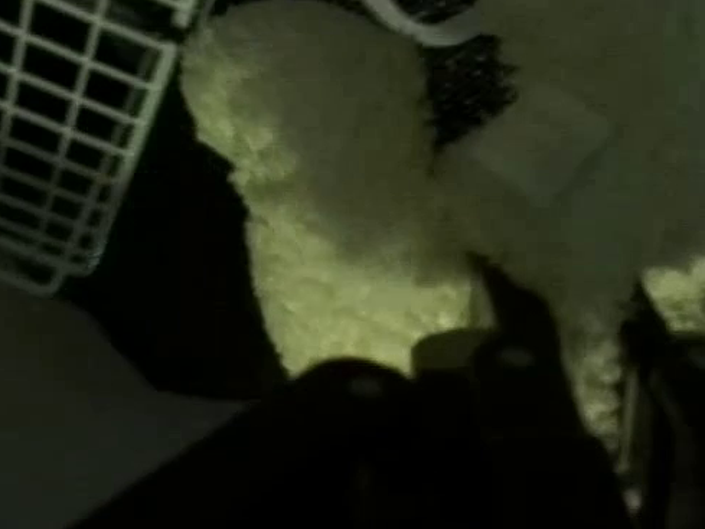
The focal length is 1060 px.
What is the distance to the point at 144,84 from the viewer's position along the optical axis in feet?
1.43

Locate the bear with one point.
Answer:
(630,42)

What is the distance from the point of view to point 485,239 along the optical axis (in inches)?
5.99

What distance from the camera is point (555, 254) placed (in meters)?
0.15

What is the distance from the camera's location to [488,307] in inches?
5.88

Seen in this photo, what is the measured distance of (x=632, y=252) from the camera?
146mm
